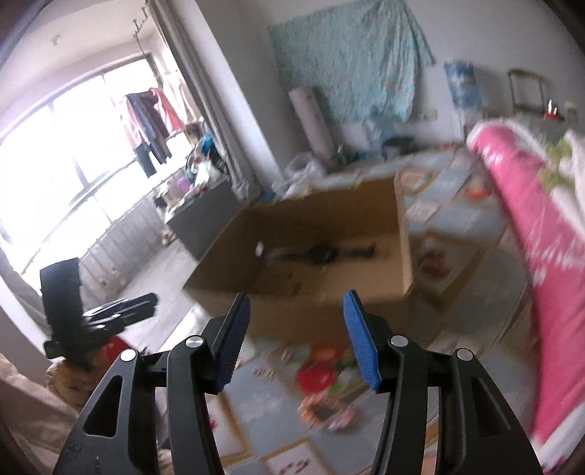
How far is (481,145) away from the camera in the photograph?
0.448 m

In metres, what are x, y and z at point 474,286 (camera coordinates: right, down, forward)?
(0.231, 0.061, 0.217)

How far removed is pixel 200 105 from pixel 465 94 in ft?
6.738

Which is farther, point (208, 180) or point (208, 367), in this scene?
point (208, 180)

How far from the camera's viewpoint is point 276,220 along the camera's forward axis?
433 millimetres

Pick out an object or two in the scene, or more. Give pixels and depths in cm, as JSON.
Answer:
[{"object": "watch", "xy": [323, 254], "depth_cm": 38.5}]

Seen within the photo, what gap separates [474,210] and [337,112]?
187.1 cm

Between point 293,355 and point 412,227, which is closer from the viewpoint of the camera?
point 293,355

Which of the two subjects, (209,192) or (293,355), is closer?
(293,355)

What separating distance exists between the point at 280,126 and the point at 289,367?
194.6 centimetres

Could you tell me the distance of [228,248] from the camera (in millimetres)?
398

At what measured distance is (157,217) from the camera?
89.40 inches

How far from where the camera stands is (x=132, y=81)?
172.0cm

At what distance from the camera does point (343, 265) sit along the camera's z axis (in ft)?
1.195

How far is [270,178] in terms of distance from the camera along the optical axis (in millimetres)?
1952

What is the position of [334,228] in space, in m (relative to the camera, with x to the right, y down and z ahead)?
(0.075, -0.015, 0.403)

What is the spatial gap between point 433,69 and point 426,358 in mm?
2052

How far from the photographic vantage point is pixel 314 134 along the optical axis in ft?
6.053
